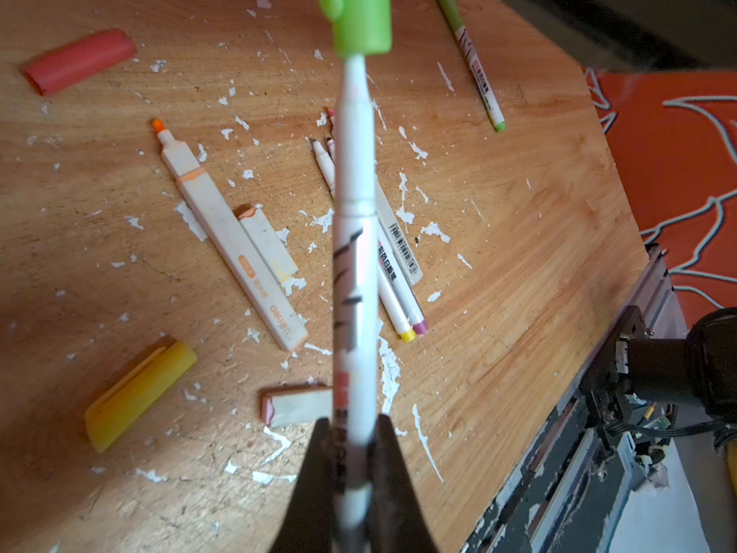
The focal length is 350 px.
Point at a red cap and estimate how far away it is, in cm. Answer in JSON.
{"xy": [80, 61], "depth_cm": 14.4}
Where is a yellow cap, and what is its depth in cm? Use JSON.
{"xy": [138, 395], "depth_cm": 13.3}
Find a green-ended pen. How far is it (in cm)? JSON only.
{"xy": [472, 56], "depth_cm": 33.5}
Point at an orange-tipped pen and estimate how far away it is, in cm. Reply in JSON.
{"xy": [229, 240], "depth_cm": 16.4}
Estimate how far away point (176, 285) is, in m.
0.156
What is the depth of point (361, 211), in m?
0.072
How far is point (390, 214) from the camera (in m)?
0.228
